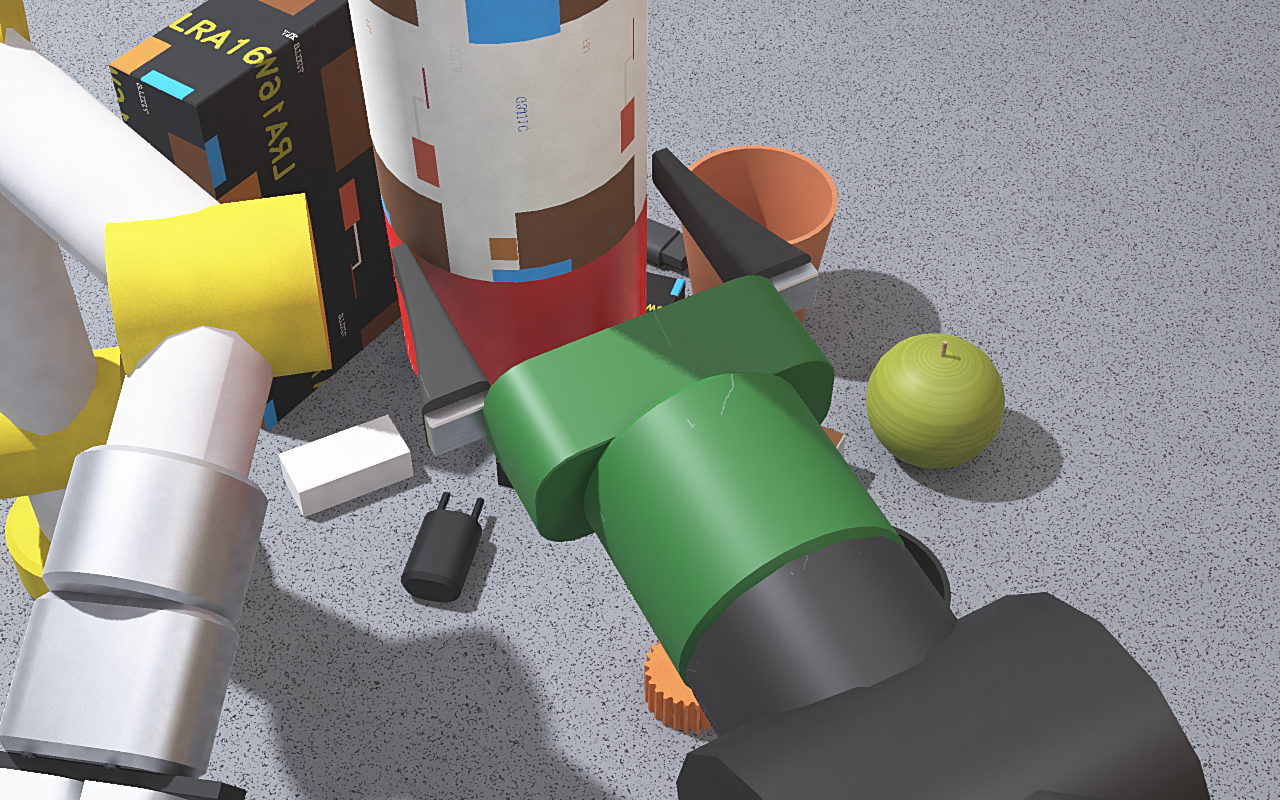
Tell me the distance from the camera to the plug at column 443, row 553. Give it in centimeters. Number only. 91.0
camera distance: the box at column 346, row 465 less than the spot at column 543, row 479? no
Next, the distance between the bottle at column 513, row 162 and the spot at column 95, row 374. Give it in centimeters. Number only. 39.4
